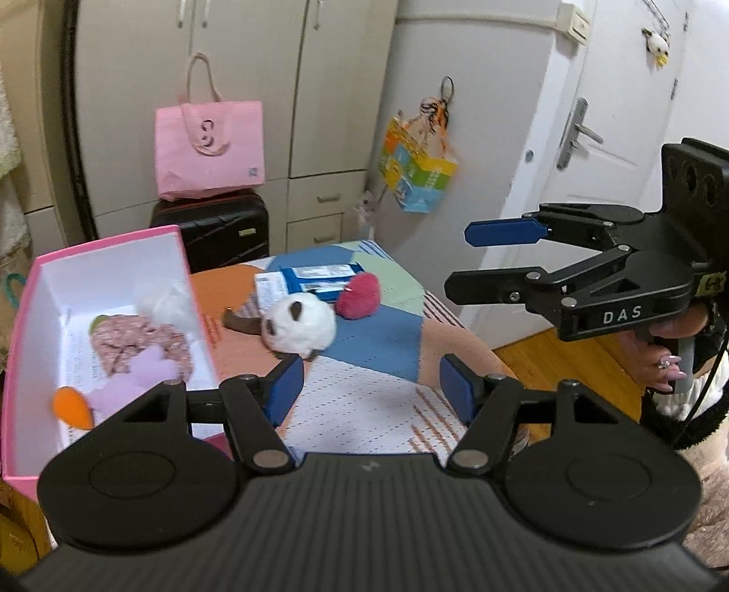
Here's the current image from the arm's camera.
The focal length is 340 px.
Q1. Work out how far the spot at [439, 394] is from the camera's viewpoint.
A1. The estimated depth of the spot at [439, 394] from the camera is 14.9 in.

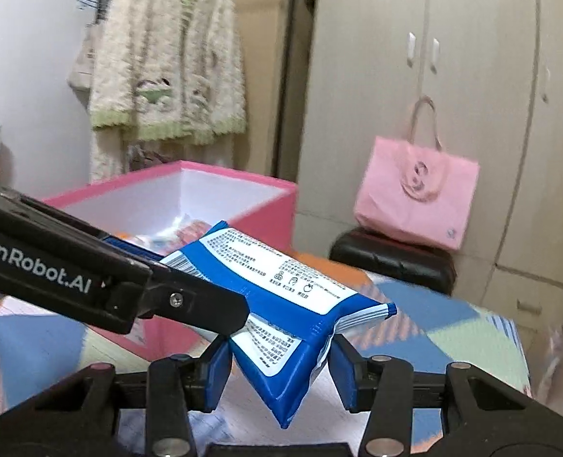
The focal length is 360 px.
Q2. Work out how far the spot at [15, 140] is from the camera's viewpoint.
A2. The estimated depth of the spot at [15, 140] from the camera is 46.2 in.

